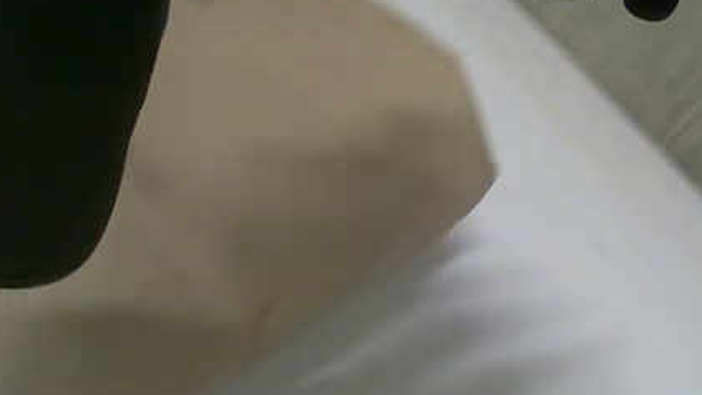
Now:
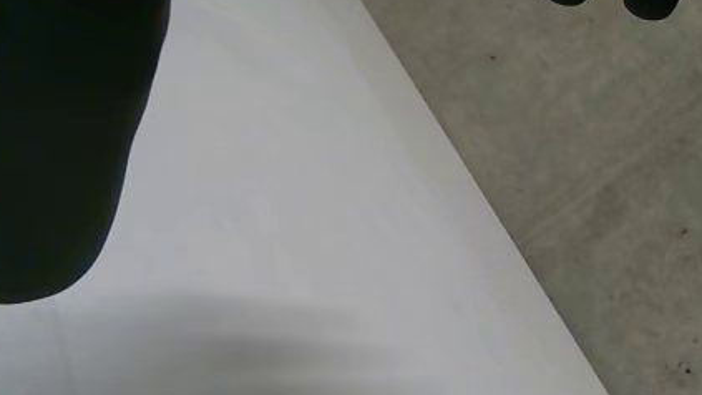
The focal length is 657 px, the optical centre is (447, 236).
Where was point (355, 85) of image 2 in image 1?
[437, 13]
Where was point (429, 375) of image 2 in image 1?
[573, 332]
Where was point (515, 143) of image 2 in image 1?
[633, 32]
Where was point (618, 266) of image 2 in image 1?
out of view
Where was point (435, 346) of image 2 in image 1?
[576, 293]
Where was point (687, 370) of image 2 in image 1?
out of view
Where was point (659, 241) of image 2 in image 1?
out of view
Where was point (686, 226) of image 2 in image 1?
out of view
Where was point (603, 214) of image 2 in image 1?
out of view
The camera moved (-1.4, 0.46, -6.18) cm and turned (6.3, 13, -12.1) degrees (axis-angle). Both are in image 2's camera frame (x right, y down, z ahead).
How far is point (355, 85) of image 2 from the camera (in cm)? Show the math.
Match in image 1: (437, 13)
Lens distortion: small
Corrected for the turn = (437, 13) rotated by (-6.3, -13, 12.1) degrees = (328, 74)
Shift in x = 328 - 355 = -27 px
Pixels from centre = 328 - 447 = -119 px
Depth = (focal length * move right - pixels from centre * move ahead) / shift = (657 * (-1.4) - (-119) * (-6.18)) / (-27) = (-919.8 - 735.42) / (-27) = -1655.22 / (-27) = 61.3 cm
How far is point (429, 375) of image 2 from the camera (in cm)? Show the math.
Match in image 1: (573, 332)
Lens distortion: small
Corrected for the turn = (573, 332) rotated by (-6.3, -13, 12.1) degrees = (394, 414)
Shift in y = 414 - 375 = 39 px
Pixels from centre = 414 - 236 = 178 px
Depth = (focal length * move down - pixels from centre * move ahead) / shift = (657 * 0.46 - 178 * (-6.18)) / 39 = (302.22 - (-1100.04)) / 39 = 1402.26 / 39 = 36.0 cm
